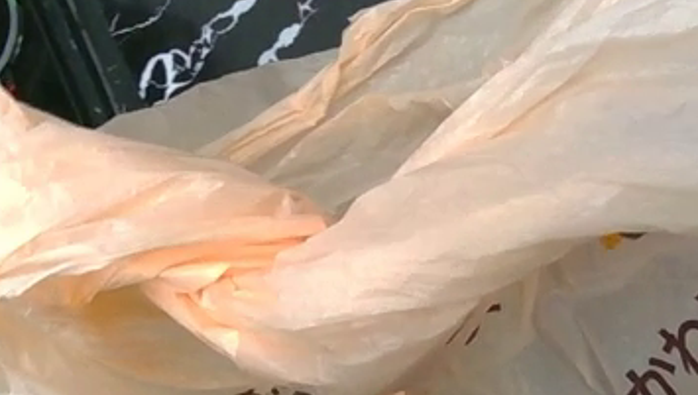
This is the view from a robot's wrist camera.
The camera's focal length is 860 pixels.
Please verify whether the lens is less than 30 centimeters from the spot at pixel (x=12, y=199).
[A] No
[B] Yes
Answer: [B]
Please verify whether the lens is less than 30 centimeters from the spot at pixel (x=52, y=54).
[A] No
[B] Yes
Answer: [A]
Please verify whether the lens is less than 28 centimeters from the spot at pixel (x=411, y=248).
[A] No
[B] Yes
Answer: [B]
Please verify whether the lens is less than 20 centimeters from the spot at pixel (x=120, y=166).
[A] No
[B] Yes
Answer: [B]
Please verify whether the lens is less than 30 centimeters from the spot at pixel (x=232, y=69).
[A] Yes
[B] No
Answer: [B]
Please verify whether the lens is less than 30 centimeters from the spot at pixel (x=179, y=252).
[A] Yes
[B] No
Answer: [A]
